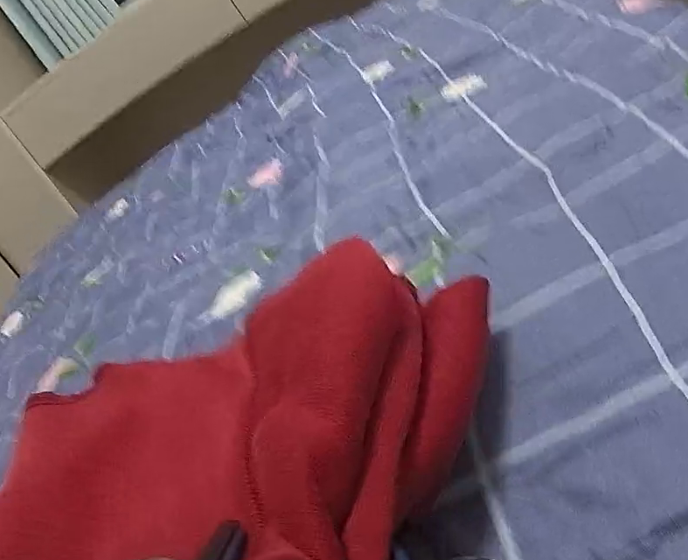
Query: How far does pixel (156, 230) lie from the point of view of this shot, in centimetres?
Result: 76.8 cm.
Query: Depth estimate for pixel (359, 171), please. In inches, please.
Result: 19.9 in.
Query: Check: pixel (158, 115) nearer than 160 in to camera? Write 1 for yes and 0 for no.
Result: 1
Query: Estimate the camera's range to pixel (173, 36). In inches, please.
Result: 61.9 in.
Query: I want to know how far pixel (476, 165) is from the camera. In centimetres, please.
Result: 39.7 cm.
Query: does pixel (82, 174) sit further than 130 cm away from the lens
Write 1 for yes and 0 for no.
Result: 1
